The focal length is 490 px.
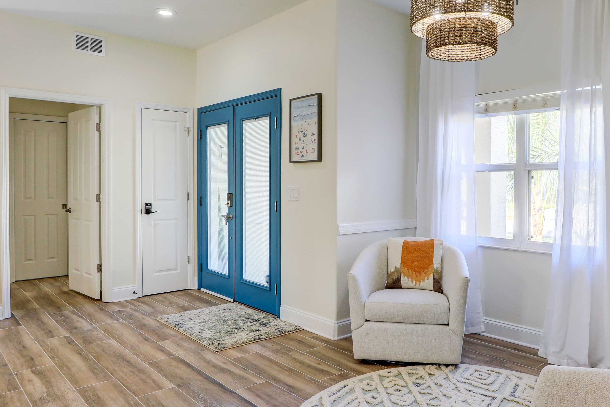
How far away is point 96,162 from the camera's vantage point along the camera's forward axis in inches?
208

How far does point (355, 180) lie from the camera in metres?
3.91

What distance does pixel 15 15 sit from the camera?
4697mm

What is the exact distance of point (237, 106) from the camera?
195 inches

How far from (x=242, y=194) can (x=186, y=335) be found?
1477mm

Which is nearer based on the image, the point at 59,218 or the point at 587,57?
the point at 587,57

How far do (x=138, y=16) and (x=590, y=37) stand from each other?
3.72m

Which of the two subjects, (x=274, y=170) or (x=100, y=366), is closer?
(x=100, y=366)

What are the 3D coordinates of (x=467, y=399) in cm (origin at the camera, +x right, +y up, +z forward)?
(91, -109, 261)

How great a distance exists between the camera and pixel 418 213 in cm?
407

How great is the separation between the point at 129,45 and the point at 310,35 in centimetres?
219

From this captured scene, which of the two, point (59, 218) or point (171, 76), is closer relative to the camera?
point (171, 76)

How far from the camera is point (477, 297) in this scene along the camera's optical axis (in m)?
3.72

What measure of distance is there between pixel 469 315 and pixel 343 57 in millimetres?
2253

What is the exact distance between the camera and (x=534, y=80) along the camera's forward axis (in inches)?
134

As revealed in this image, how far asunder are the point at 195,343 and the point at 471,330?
83.7 inches

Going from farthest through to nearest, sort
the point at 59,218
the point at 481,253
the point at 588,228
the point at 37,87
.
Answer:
1. the point at 59,218
2. the point at 37,87
3. the point at 481,253
4. the point at 588,228

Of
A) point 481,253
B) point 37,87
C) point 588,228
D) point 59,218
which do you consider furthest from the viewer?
point 59,218

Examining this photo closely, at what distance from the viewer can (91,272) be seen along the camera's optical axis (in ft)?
17.8

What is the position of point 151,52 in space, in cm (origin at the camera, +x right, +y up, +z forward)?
(-155, 157, 540)

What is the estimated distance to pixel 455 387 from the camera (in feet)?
9.13

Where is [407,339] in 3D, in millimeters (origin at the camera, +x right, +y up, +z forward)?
(678, -892, 3139)

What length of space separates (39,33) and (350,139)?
3.05m
